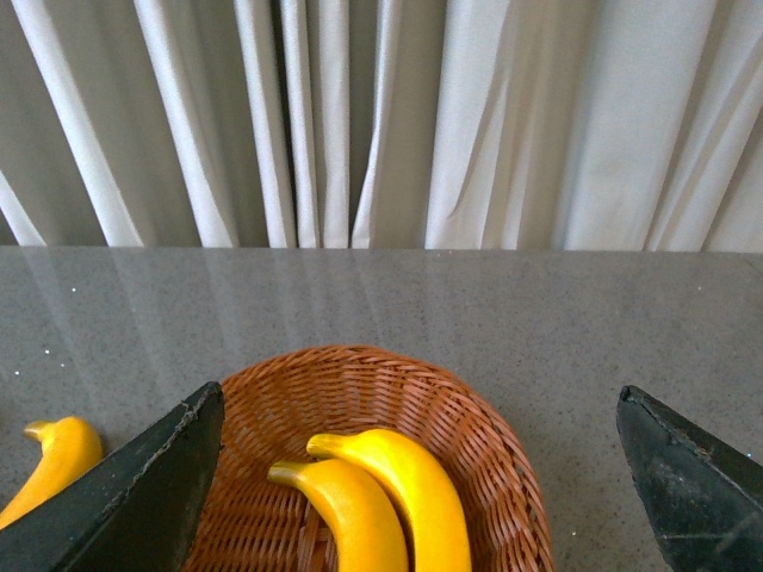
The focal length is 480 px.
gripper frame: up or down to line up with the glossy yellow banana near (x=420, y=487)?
down
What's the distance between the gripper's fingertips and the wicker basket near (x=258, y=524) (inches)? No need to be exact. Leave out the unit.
10
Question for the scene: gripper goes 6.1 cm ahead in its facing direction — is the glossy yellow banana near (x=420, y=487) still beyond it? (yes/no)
yes
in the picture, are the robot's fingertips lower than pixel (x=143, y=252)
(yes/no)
yes
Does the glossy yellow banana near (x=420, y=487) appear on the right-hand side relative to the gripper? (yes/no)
yes
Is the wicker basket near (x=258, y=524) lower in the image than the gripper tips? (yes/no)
yes
